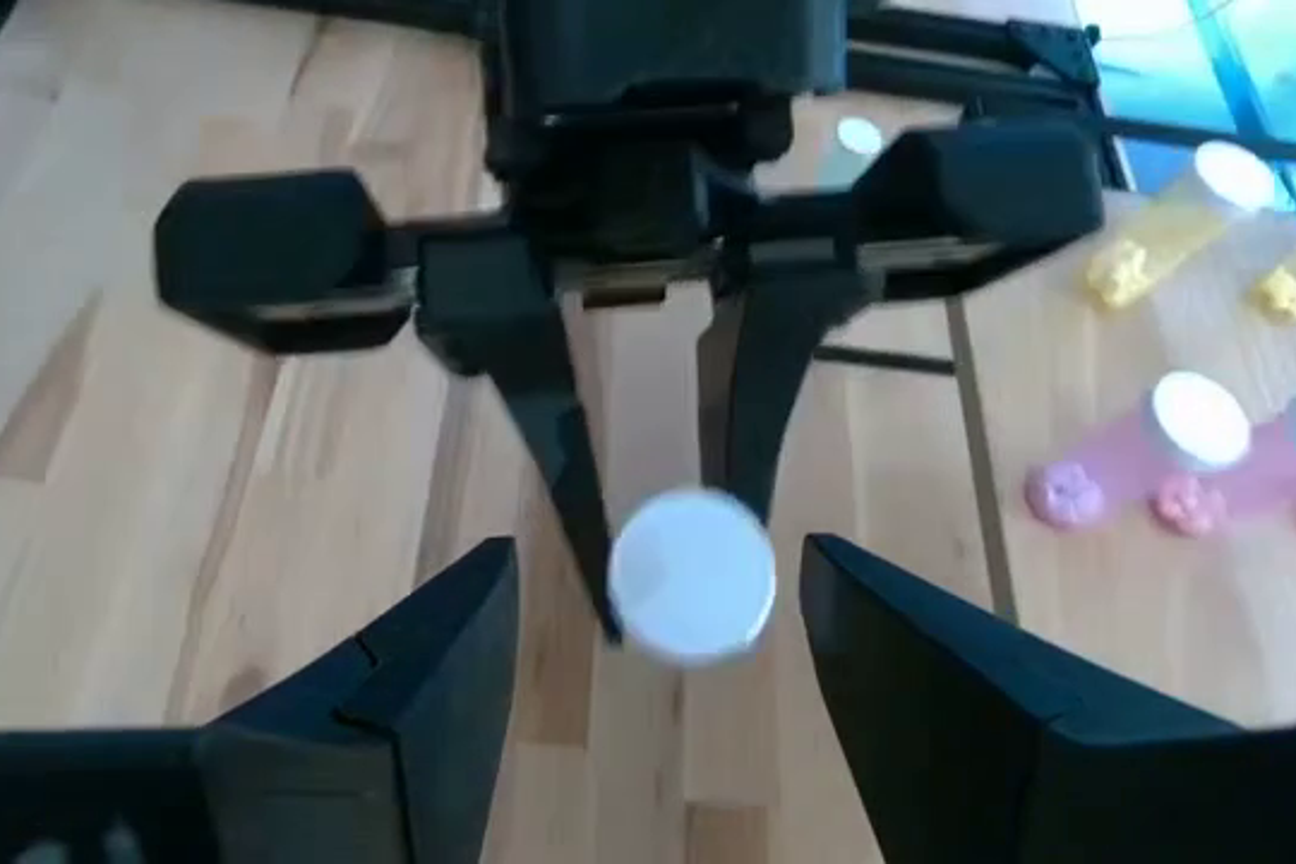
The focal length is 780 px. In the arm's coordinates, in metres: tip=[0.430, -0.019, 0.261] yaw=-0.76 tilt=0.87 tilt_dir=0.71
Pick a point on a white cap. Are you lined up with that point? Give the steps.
White cap: pixel (692, 572)
Where the gripper would land if lowered straight down: (647, 610)
Offset right in the picture ≈ 0.008 m
Offset up in the picture ≈ 0.006 m
Picture right, in the arm's axes = (cos(yaw), sin(yaw)) = (cos(-0.76), sin(-0.76)) = (0.725, -0.689)
Picture up, in the arm's axes = (-sin(yaw), cos(yaw)) = (0.689, 0.725)
Move = offset right · picture right + offset up · picture up = 0.008 · (0.725, -0.689) + 0.006 · (0.689, 0.725) = (0.010, -0.001) m
Goal = tip + move = (0.430, -0.019) + (0.010, -0.001) = (0.440, -0.020) m
Distance to move = √(0.010² + (-0.001)²) = 0.010 m
Lined up (within 0.02 m)? 0.010 < 0.02, so yes
